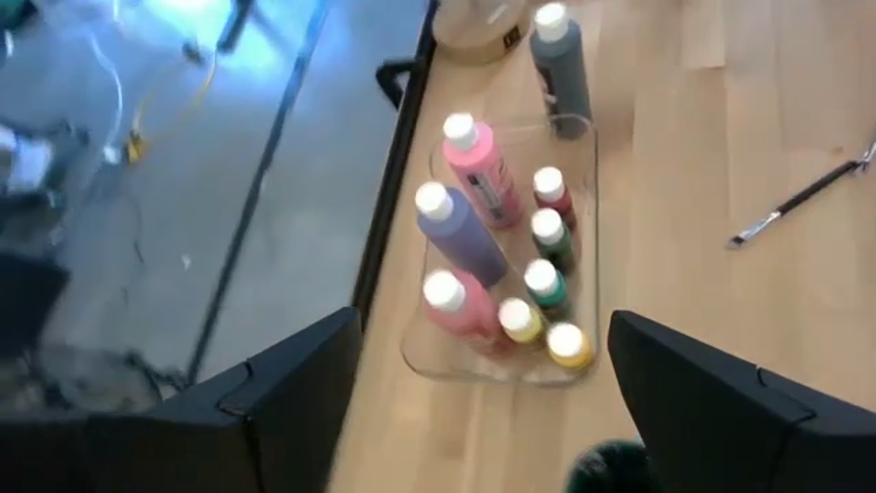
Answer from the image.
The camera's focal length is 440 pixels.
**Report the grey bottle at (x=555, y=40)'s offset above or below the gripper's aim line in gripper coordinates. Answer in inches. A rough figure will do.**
4 inches up

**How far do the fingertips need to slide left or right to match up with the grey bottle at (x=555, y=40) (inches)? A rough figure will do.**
4 inches right

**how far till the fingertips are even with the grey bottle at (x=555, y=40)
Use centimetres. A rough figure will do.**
~36 centimetres

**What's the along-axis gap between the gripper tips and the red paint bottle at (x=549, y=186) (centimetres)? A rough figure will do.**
~31 centimetres

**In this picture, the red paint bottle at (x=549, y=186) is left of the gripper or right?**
right

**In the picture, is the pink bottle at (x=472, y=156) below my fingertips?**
no

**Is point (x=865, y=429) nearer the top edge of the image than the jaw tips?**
no

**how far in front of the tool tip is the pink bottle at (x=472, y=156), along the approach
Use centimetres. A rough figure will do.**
~31 centimetres

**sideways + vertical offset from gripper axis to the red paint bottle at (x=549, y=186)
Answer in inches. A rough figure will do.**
3 inches right, 1 inch down

